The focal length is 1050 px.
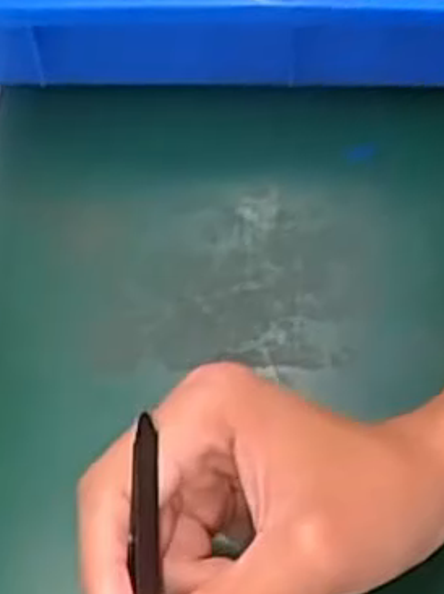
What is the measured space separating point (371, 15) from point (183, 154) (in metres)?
0.116

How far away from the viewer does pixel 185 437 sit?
1.023ft

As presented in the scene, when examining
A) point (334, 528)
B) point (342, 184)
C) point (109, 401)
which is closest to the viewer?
point (334, 528)

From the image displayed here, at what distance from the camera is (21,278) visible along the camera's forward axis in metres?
0.471

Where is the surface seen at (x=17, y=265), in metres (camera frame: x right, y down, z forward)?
(-0.091, -0.014, 0.475)

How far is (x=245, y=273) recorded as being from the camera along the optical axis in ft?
1.571

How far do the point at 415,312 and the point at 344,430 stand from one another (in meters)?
0.139

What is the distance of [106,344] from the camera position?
45.4 cm

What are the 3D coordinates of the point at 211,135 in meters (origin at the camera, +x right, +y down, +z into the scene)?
(-0.005, -0.083, 0.543)

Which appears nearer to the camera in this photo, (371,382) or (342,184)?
(371,382)

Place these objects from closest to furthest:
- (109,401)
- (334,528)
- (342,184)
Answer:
1. (334,528)
2. (109,401)
3. (342,184)

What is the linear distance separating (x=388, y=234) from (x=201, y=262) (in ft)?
0.289

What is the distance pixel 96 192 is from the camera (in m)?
0.511

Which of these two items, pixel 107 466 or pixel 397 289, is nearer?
pixel 107 466

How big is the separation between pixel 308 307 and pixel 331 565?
0.181 metres

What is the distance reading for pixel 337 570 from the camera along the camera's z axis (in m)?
0.301

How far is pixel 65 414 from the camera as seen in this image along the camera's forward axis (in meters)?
0.434

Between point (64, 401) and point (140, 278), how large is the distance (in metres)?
0.072

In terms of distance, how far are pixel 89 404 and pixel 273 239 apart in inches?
4.64

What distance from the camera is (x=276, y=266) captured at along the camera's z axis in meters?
0.479

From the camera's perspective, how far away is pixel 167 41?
0.515 m

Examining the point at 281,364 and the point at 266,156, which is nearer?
the point at 281,364

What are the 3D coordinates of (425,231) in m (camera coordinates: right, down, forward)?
(0.095, -0.031, 0.487)
